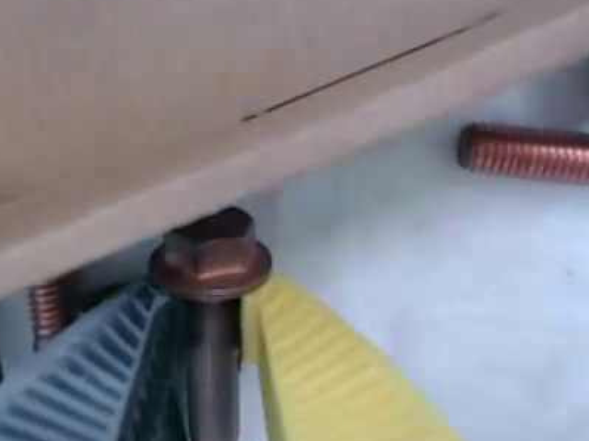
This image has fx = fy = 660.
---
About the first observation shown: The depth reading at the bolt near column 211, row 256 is 4 in.
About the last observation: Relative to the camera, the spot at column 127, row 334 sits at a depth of 4 in.
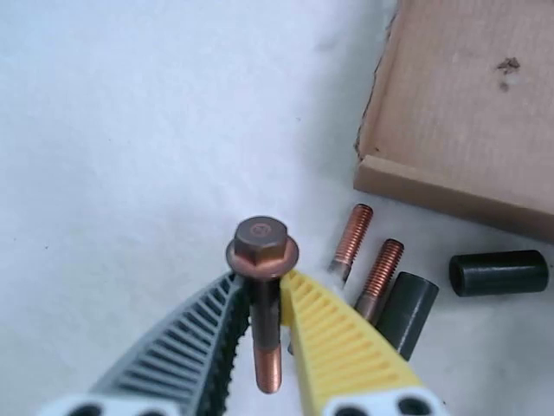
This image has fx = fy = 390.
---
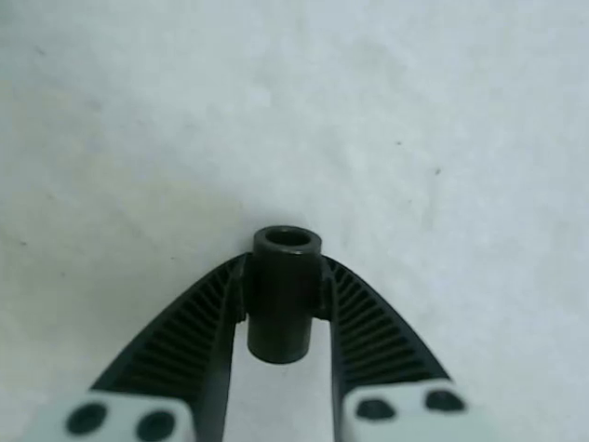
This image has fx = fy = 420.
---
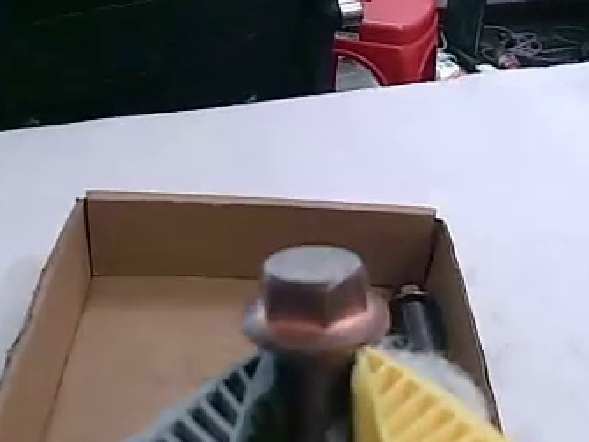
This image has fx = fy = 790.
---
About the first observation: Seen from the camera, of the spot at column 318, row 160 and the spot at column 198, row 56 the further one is the spot at column 198, row 56.
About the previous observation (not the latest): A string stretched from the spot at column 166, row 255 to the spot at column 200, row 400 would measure 2 in.
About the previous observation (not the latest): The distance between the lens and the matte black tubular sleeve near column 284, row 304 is 5 in.
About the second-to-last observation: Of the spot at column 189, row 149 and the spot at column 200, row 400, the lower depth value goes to the spot at column 200, row 400.
